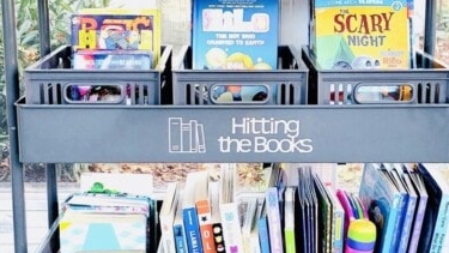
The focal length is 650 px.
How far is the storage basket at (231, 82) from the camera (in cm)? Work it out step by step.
Edges: (171, 75), (308, 75)
Real size ≈ 25.5 cm
Size in pixels = 308 - 171 = 137 px
Distance from the camera = focal length · real size / size in pixels = 650 · 25.5 / 137 = 121.0 cm
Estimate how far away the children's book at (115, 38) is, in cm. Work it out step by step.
Edges: (71, 38), (160, 38)
Real size ≈ 18.0 cm
Size in pixels = 160 - 71 = 89 px
Distance from the camera = focal length · real size / size in pixels = 650 · 18.0 / 89 = 131.5 cm
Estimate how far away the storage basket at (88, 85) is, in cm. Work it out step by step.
Edges: (22, 74), (171, 76)
Real size ≈ 27.6 cm
Size in pixels = √((171 - 22)² + (76 - 74)²) = 149 px
Distance from the camera = focal length · real size / size in pixels = 650 · 27.6 / 149 = 120.4 cm
